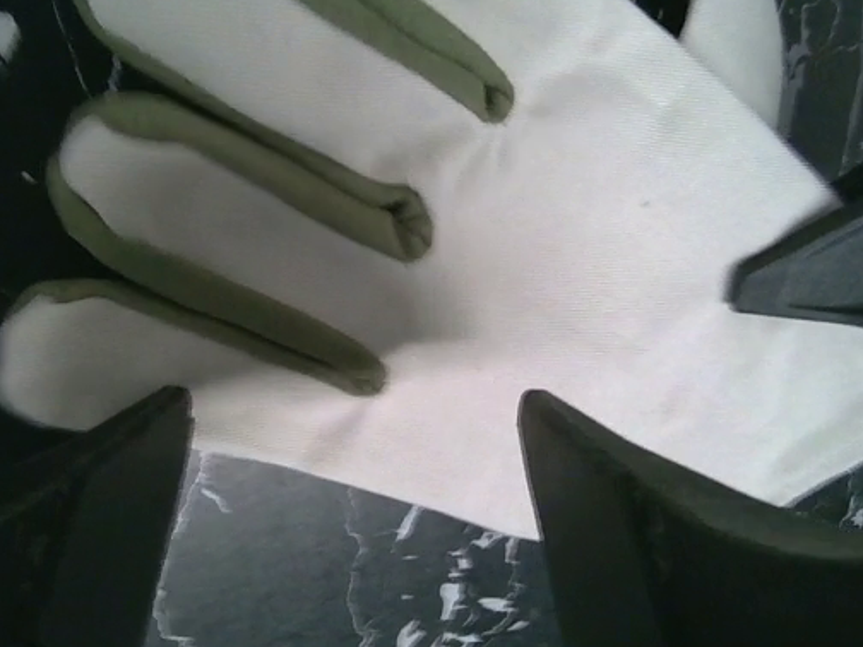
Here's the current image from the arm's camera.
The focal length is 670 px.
Is the gripper going to be short of the glove at (444, 185) even after moving 10 centimetres in the direction it points? Write 1 for yes and 0 for no.
0
Relative to where the hand is now, is the glove at (444, 185) left or right?
My answer: right.
